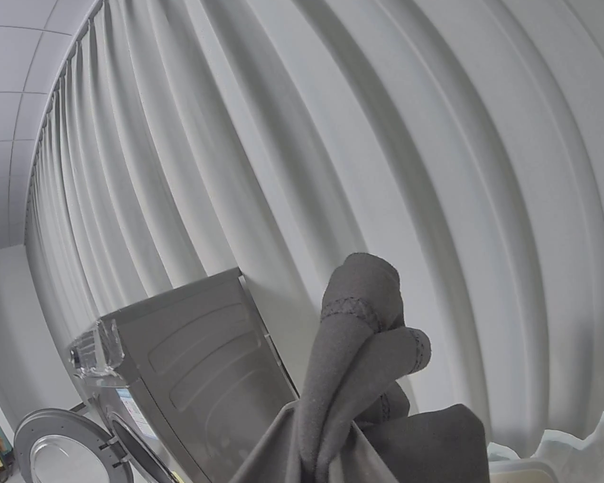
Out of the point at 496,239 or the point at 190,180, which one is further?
the point at 190,180

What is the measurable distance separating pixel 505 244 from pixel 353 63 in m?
0.514

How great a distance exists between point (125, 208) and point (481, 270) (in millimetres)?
1343

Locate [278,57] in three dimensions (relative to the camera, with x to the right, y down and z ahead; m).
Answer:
(-0.067, -0.527, 0.622)

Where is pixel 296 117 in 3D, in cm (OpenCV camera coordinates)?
(-1.4, -32.9, 62.7)

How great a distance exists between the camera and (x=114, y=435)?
0.536 meters

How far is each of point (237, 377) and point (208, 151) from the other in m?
0.637

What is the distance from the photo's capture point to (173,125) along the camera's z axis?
828mm

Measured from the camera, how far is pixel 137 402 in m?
0.322

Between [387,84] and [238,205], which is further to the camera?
[238,205]

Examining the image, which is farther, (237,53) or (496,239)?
(237,53)

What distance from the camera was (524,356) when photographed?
1.285 ft

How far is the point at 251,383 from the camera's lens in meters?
0.549

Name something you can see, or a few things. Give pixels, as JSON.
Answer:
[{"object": "cloth", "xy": [355, 339]}]

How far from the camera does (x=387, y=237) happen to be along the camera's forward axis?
548 millimetres

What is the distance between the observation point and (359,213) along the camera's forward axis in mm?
601

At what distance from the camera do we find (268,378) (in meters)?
0.604

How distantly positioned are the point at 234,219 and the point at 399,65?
1.851ft
